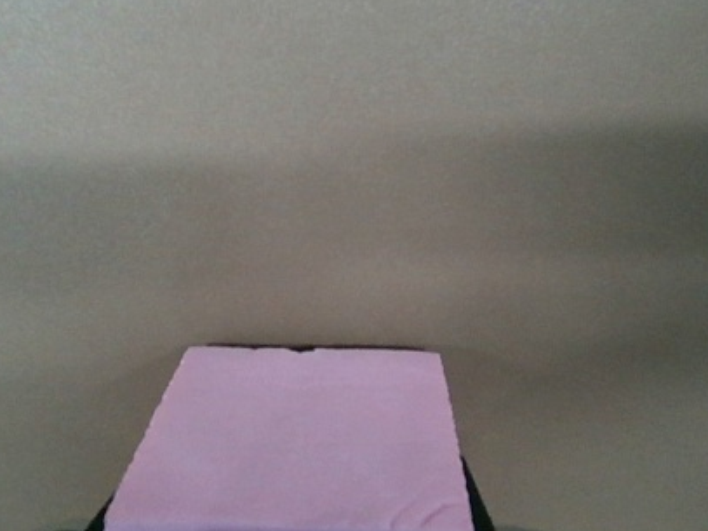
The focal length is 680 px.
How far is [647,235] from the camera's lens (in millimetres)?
165

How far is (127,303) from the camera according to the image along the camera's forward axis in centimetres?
16.4

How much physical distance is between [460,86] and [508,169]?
23mm

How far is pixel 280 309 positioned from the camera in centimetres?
16.6

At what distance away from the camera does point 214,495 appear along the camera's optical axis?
12.2cm

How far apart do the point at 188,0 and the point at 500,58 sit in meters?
0.070

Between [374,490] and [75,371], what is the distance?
87 millimetres

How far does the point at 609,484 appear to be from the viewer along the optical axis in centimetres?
18.5

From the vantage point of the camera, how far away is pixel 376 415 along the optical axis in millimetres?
145

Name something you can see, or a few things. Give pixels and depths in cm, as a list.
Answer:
- pale pink block (289, 495): 12.3 cm

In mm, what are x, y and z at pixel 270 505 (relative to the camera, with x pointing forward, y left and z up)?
(120, 15, -43)

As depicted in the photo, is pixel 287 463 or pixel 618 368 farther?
pixel 618 368

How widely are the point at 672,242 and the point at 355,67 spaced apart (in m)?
0.088

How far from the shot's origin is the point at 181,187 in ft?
0.513

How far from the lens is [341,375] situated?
158 millimetres

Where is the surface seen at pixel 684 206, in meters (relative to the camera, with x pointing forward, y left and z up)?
(0.163, -0.080, 0.014)

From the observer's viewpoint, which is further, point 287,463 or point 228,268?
point 228,268
